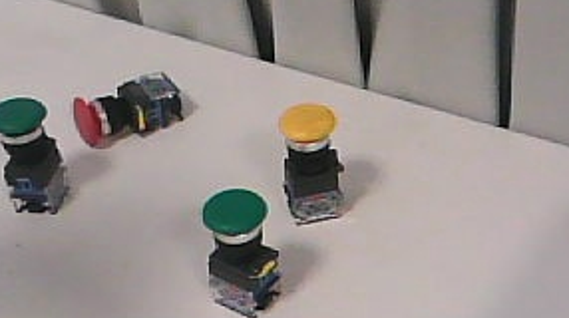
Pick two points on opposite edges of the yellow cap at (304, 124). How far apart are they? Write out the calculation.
Physical span: about 3.7 cm
Edge pixels: (279, 124), (335, 124)
Apparent span = 335 - 279 = 56 px
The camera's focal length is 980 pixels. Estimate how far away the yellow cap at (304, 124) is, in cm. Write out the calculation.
Distance from the camera = focal length * physical span / apparent span = 980 * 3.7 / 56 = 64.8 cm
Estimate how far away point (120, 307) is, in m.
0.633
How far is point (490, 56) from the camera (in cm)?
72.9
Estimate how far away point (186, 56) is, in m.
0.850
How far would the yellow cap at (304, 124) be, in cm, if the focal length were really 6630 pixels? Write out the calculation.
Distance from the camera = focal length * physical span / apparent span = 6630 * 3.7 / 56 = 438.1 cm
